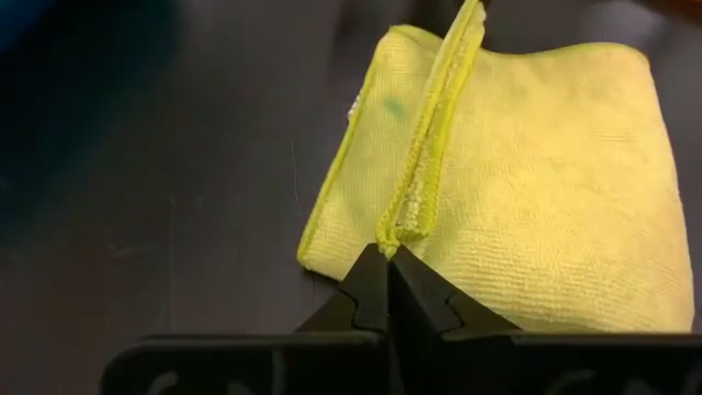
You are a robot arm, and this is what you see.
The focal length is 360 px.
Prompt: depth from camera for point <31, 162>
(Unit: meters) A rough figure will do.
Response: 0.16

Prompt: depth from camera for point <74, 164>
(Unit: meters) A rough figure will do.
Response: 0.16

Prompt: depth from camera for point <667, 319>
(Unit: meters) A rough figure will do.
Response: 0.12

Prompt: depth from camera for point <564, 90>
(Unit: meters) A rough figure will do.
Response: 0.17

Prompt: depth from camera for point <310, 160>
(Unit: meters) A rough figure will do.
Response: 0.17

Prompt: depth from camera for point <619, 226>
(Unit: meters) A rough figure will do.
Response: 0.13

